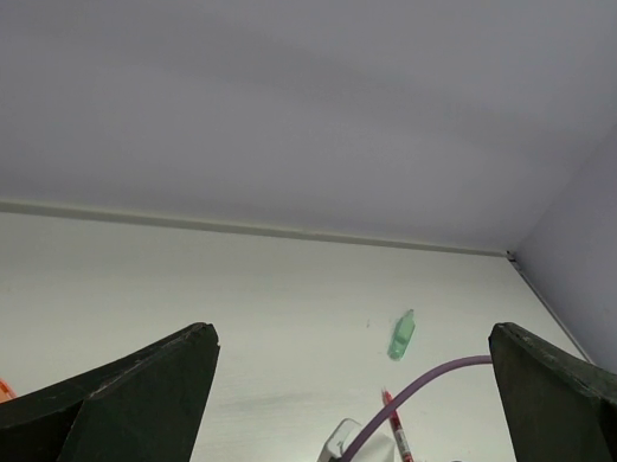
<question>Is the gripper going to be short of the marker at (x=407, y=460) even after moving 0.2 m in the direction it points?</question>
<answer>no</answer>
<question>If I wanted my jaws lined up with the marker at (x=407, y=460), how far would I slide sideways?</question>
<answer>Approximately 0.051 m right.</answer>
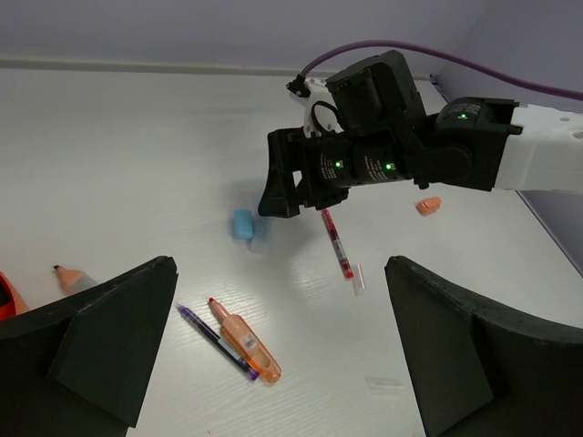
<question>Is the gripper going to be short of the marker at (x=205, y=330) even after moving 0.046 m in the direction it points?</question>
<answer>yes</answer>
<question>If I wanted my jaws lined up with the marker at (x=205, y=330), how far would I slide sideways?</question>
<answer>Approximately 0.091 m left.</answer>
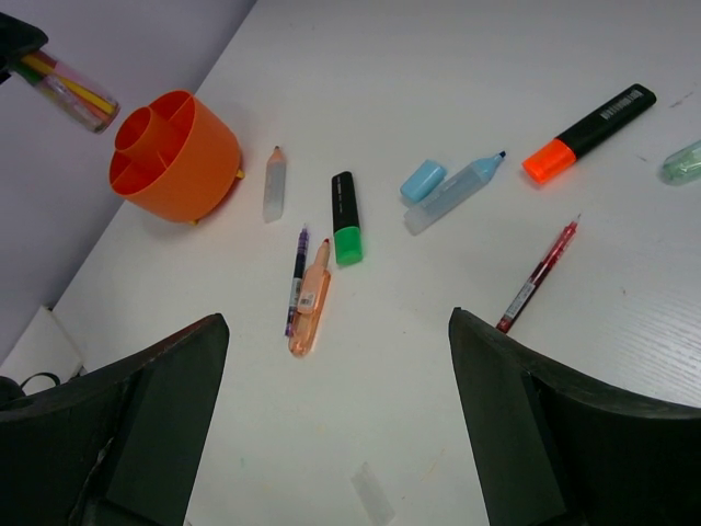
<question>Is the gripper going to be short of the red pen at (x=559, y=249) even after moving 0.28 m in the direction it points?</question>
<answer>no</answer>
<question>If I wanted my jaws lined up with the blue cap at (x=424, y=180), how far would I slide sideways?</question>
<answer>Approximately 0.071 m right.</answer>
